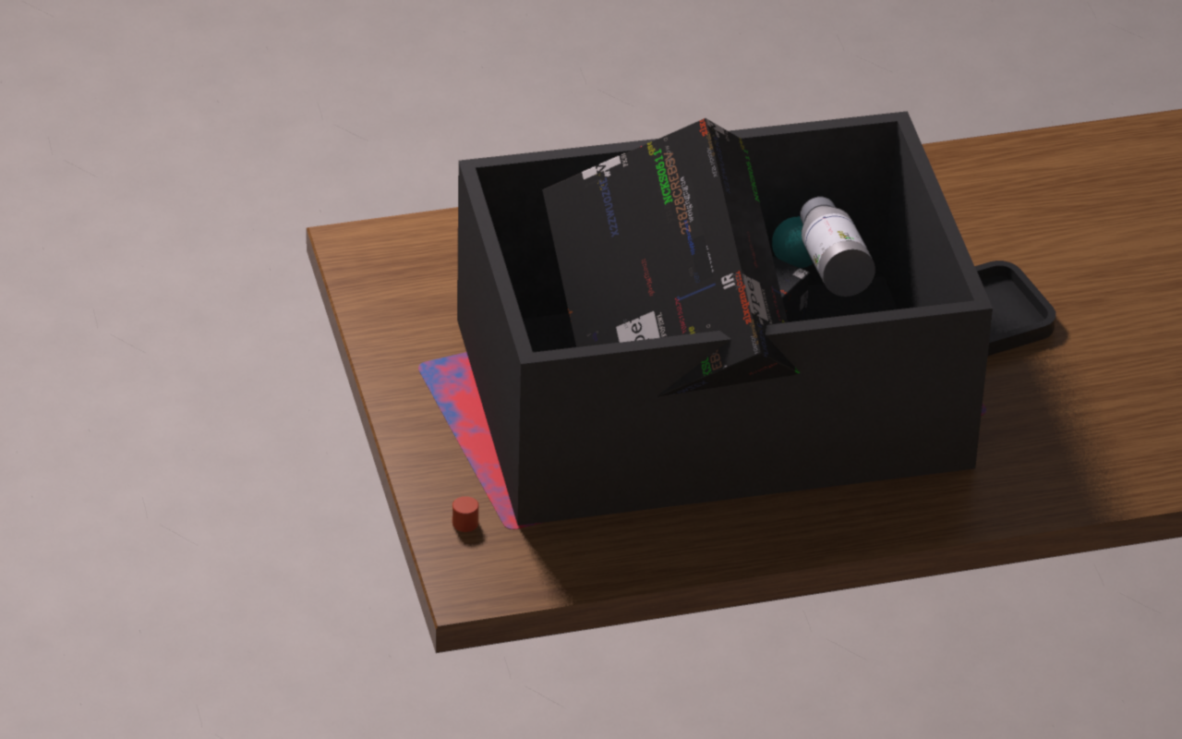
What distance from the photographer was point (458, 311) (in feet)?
12.581

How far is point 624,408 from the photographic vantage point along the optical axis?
11.807ft

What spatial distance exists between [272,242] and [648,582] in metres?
1.519

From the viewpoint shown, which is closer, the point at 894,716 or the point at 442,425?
the point at 442,425

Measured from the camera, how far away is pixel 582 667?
4.549 metres

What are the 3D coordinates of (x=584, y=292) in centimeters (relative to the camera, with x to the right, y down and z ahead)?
(-0.5, -6.2, 365.5)

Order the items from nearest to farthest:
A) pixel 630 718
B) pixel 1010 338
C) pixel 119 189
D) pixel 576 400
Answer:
1. pixel 576 400
2. pixel 1010 338
3. pixel 630 718
4. pixel 119 189

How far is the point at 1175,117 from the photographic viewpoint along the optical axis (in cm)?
408.8

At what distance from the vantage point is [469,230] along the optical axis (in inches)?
146.56

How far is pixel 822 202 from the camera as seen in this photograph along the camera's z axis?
12.369 feet

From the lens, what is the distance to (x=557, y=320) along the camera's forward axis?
384.7 cm

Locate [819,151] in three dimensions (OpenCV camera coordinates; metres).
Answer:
(0.190, -0.181, 3.797)

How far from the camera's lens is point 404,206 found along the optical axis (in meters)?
5.099

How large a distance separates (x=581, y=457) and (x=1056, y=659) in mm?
1086

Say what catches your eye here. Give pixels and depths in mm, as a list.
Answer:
- ball (790, 243): 3787 mm
- box (672, 253): 3622 mm

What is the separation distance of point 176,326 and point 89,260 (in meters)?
0.150

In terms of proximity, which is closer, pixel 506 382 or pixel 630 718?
pixel 506 382

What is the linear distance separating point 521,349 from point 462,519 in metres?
0.165
